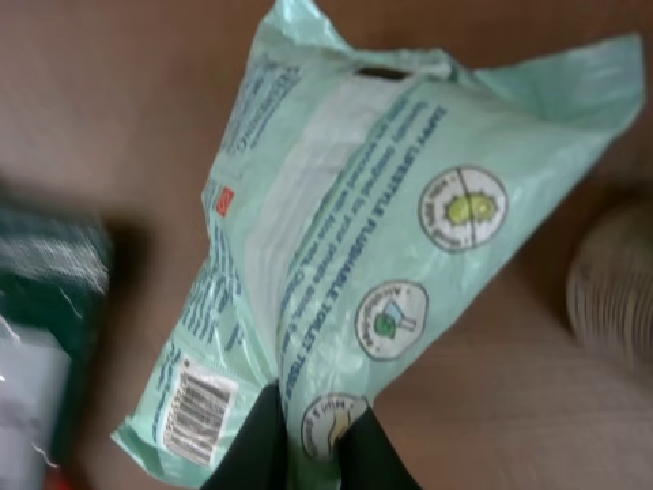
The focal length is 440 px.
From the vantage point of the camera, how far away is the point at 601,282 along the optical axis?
0.471ft

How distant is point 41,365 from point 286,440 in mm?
110

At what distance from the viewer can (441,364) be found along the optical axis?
6.64 inches

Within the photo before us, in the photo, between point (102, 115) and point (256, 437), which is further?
point (102, 115)

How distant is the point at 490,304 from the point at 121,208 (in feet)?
0.461

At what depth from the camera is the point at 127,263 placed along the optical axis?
162 millimetres

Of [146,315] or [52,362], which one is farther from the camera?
[146,315]

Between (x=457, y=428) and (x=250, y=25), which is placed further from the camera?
(x=457, y=428)

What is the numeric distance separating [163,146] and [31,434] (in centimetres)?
10.9

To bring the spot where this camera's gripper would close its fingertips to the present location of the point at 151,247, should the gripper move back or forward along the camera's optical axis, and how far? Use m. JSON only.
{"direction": "forward", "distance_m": 0.066}

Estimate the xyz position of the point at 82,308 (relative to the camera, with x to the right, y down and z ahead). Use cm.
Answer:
(-8.1, 2.1, 14.3)

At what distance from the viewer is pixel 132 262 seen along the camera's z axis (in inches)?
6.38

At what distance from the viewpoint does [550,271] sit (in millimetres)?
163

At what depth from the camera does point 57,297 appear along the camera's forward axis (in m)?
0.140

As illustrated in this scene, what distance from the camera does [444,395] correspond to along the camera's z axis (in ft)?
0.560

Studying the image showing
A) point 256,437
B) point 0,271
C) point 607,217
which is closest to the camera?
point 256,437

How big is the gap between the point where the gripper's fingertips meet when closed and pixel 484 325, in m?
0.095

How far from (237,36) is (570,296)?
151mm

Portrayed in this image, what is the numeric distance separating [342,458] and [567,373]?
0.430 ft

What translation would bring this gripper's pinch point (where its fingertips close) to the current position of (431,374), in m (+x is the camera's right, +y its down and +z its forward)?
(0.043, 0.015, 0.075)

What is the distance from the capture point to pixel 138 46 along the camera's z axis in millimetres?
151

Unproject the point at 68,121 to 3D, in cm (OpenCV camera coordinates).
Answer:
(-9.3, -4.4, 15.4)

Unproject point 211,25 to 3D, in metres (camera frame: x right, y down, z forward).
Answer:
(-0.040, -0.076, 0.150)

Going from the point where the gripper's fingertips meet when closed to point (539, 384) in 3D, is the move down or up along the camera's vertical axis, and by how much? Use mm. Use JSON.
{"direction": "down", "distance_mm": 19}

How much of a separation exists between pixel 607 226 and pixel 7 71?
21.7 cm

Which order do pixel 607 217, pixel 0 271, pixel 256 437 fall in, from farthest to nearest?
pixel 607 217, pixel 0 271, pixel 256 437

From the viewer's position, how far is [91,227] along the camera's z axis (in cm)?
14.1
